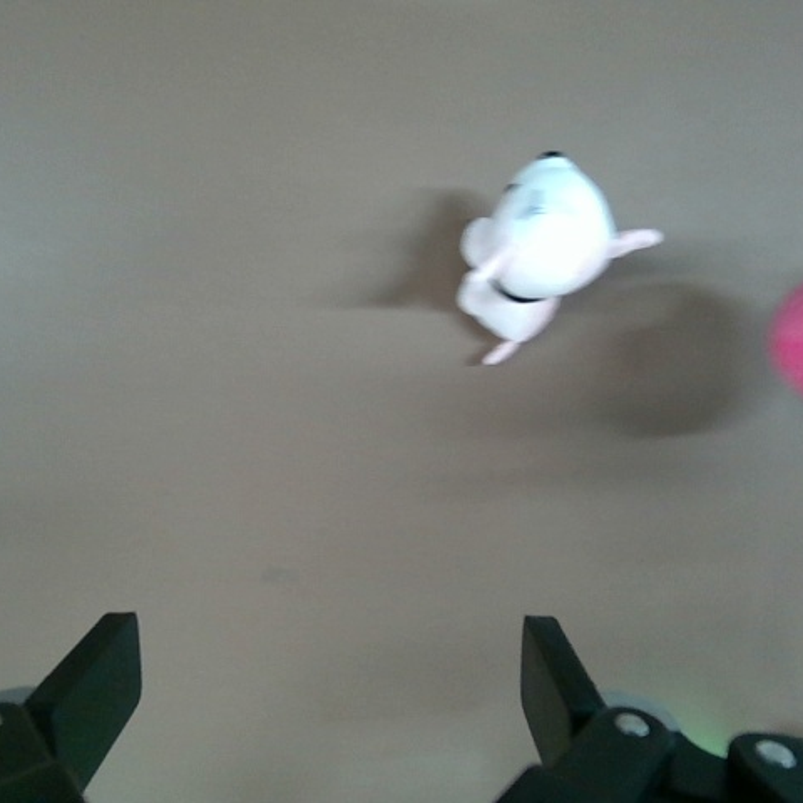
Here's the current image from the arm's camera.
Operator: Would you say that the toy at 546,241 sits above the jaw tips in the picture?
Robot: yes
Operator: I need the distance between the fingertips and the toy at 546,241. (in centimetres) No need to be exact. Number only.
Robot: 41
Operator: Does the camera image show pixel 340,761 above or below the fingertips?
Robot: below
